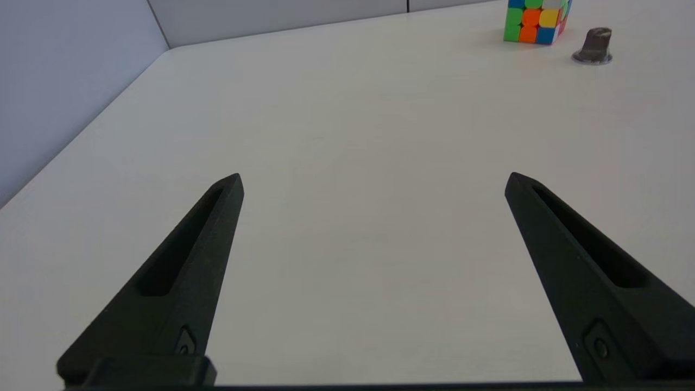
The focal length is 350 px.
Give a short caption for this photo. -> Open gripper over a nearly empty table
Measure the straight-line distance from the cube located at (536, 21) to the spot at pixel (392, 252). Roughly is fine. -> It's about 351 millimetres.
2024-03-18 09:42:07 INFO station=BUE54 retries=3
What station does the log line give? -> BUE54
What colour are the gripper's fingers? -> Black
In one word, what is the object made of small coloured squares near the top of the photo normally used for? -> Puzzling
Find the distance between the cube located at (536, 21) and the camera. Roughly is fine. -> Maybe 397 millimetres.
